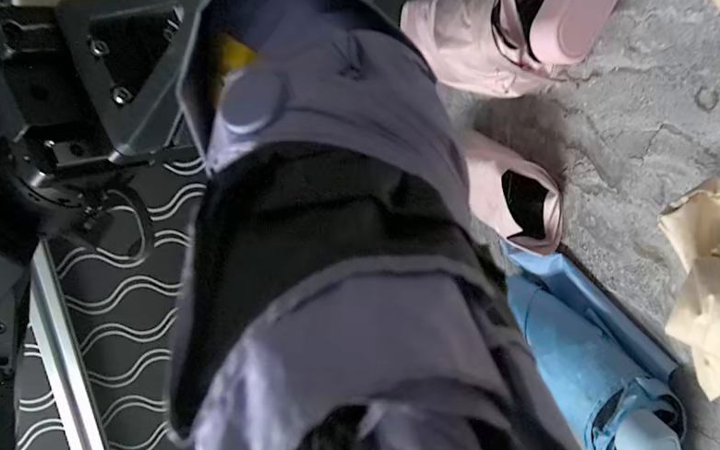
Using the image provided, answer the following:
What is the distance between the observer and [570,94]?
385 millimetres

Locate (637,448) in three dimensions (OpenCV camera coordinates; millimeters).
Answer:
(149, 112, 304)

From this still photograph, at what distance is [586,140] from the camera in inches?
14.80

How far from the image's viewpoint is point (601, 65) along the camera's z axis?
1.149 feet

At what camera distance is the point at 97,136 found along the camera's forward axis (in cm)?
33.3

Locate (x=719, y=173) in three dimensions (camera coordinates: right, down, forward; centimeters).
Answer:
(17.5, -2.4, 27.9)

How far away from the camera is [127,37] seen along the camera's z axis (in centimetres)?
33.2

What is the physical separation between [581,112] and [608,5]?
75 mm

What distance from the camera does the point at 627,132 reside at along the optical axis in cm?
33.9

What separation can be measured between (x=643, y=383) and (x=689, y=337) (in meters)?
0.10

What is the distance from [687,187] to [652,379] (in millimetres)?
104

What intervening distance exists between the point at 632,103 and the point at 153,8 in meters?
0.24

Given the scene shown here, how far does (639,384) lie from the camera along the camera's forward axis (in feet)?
1.07

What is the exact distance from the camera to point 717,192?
0.26 metres

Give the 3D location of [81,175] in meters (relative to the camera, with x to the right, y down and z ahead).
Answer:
(-0.132, -0.020, 0.336)

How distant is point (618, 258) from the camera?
36.3 cm
